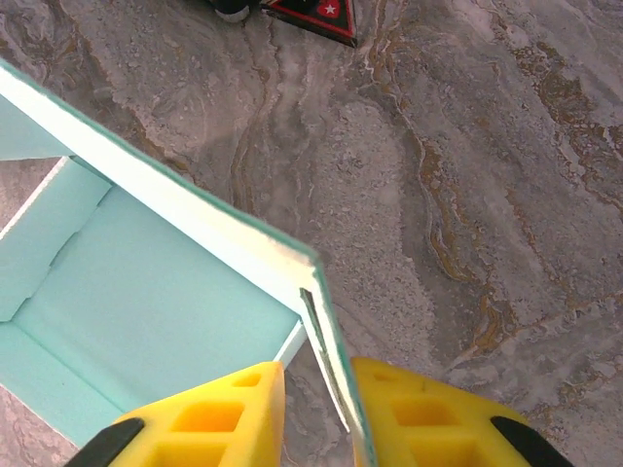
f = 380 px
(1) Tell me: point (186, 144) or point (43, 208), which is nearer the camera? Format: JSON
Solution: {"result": "point (43, 208)"}
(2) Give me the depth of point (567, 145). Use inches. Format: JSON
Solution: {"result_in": 8.9}
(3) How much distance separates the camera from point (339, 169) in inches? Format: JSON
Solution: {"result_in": 9.1}
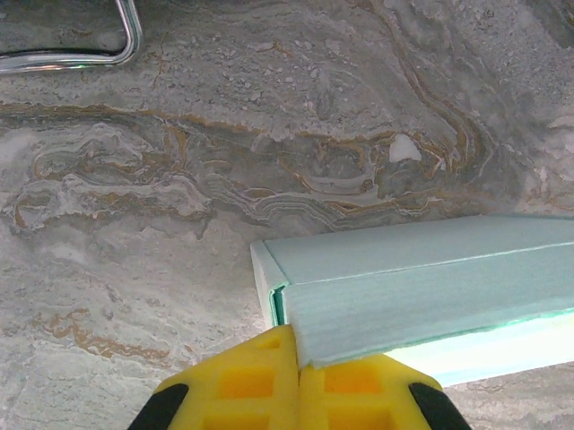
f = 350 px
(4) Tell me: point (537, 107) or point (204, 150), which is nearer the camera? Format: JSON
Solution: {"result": "point (204, 150)"}
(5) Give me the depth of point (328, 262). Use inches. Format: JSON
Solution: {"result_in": 5.6}
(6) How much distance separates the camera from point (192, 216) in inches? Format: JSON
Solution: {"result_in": 7.8}
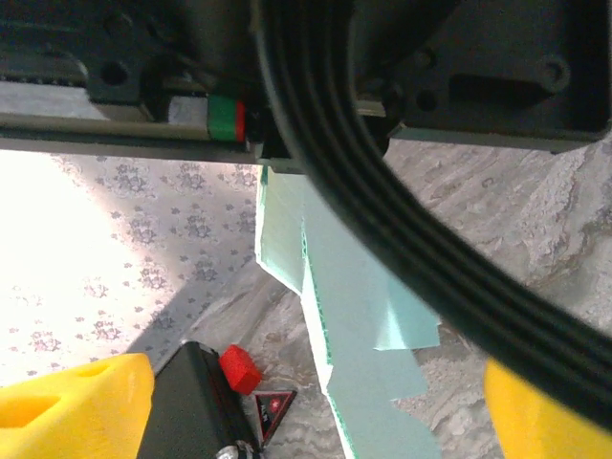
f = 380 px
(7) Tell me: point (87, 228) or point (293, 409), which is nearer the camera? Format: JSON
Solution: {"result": "point (293, 409)"}
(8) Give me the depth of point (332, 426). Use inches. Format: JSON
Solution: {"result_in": 15.3}
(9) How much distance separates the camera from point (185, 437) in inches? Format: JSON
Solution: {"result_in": 16.3}
